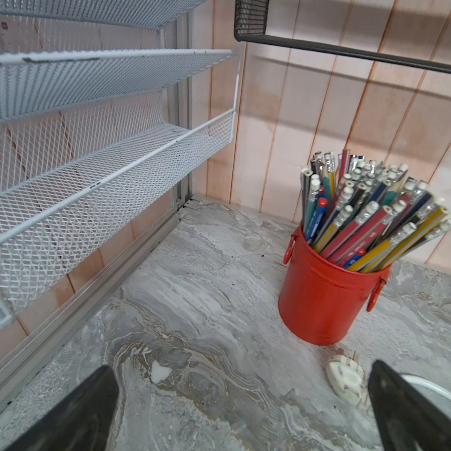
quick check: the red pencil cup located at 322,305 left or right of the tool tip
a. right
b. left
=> a
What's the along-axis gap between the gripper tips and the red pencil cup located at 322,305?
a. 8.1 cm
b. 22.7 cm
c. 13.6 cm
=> c
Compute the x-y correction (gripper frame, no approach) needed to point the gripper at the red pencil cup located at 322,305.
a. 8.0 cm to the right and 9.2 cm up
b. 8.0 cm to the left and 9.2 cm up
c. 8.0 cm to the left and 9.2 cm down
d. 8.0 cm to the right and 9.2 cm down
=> d
